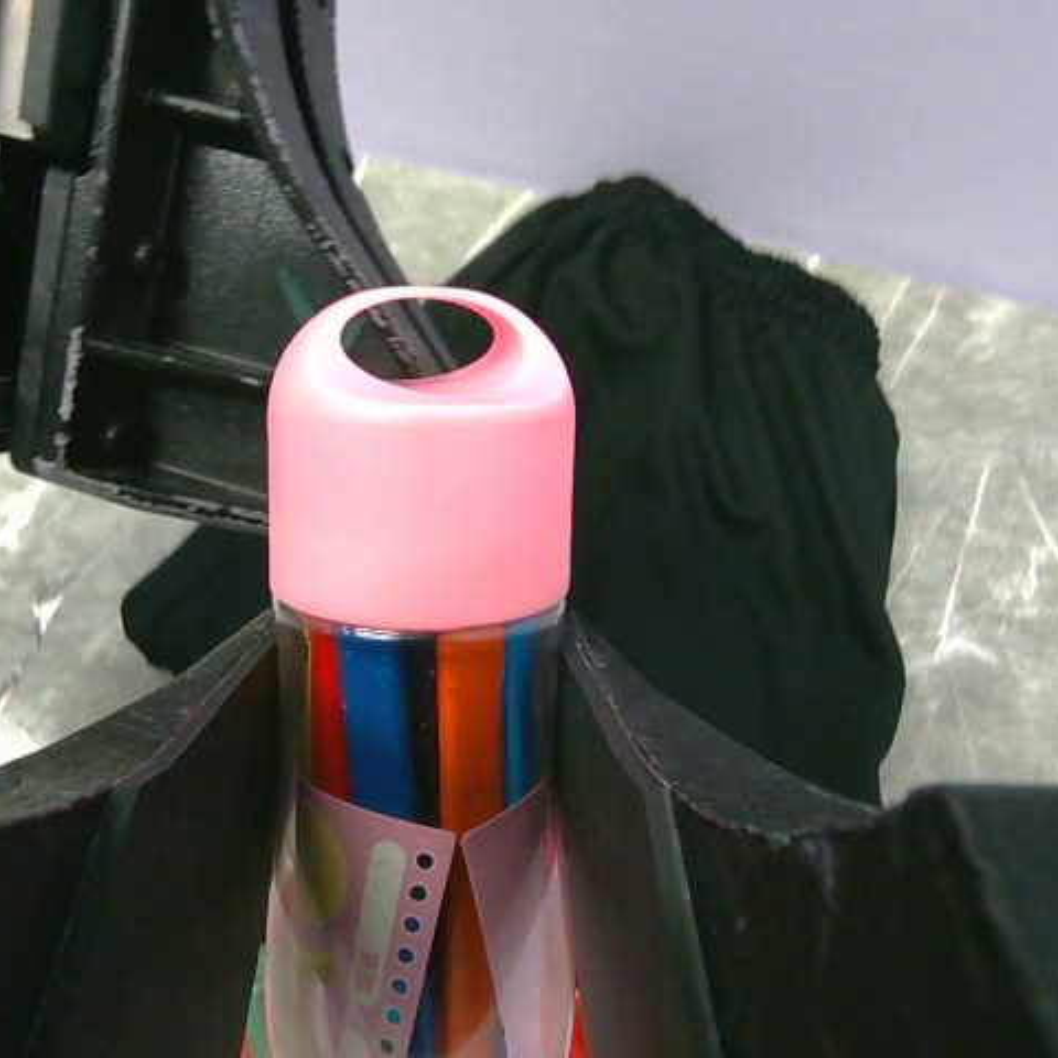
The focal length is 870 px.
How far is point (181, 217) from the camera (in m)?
0.144
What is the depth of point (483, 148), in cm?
45.1
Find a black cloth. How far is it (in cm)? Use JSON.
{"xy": [735, 424], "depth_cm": 33.9}
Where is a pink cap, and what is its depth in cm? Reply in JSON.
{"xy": [417, 494], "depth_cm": 10.5}
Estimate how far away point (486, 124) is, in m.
0.440
